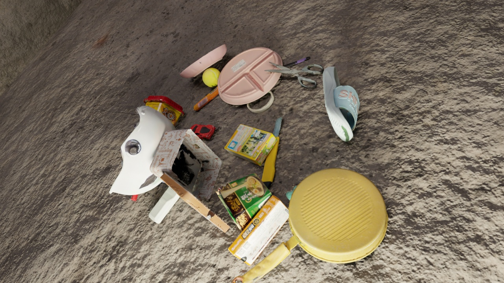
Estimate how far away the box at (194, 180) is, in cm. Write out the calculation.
Edge pixels: (153, 159), (229, 228)
Real size ≈ 26.0 cm
Size in the image = √((229 - 153)² + (228 - 159)²) = 103 px
Focal length ≈ 360 px
Depth = focal length × real size / size in the image = 360 × 26.0 / 103 = 90.9 cm
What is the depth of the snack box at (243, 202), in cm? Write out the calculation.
Edge pixels: (219, 187), (245, 225)
Real size ≈ 10.7 cm
Size in the image = √((245 - 219)² + (225 - 187)²) = 46 px
Depth = focal length × real size / size in the image = 360 × 10.7 / 46 = 83.7 cm
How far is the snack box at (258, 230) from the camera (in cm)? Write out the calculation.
Edge pixels: (282, 202), (236, 258)
Real size ≈ 15.9 cm
Size in the image = √((282 - 236)² + (258 - 202)²) = 72 px
Depth = focal length × real size / size in the image = 360 × 15.9 / 72 = 79.5 cm
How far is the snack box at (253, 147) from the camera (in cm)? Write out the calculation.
Edge pixels: (232, 134), (270, 151)
Real size ≈ 11.2 cm
Size in the image = √((270 - 232)² + (151 - 134)²) = 42 px
Depth = focal length × real size / size in the image = 360 × 11.2 / 42 = 96.0 cm
